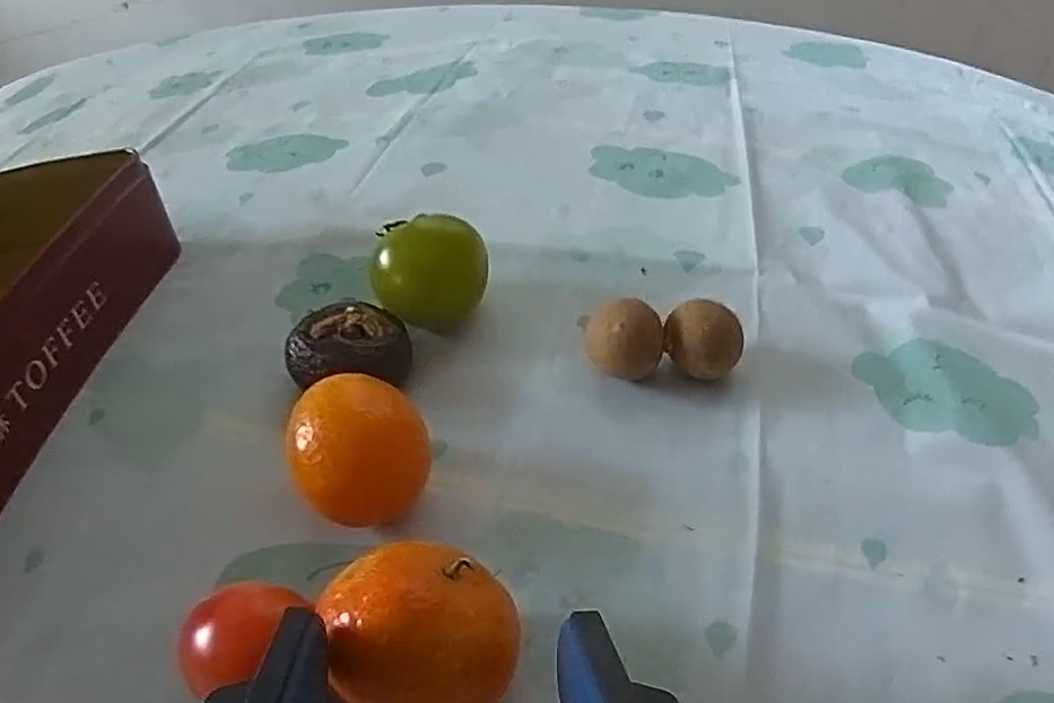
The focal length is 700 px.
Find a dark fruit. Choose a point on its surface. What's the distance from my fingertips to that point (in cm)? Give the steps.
Where the fingertips would meet: at (443, 638), depth ≈ 12.9 cm
Dark fruit: at (349, 348), depth ≈ 19.1 cm
Forward = object depth − fingertip depth = 19.1 − 12.9 = 6.2 cm
Right of the fingertips ≈ -2.5 cm
Down from the fingertips ≈ -6.4 cm
Total distance = √(forward² + right² + down²) = √(6.2² + (-2.5)² + (-6.4)²) = 9.3 cm
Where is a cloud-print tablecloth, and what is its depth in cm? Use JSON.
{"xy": [942, 382], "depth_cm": 17.5}
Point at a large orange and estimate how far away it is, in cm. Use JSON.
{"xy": [423, 636], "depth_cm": 11.9}
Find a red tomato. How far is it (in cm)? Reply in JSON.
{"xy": [233, 636], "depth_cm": 13.0}
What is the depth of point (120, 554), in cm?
17.8
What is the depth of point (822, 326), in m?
0.197
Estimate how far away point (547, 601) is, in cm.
15.4
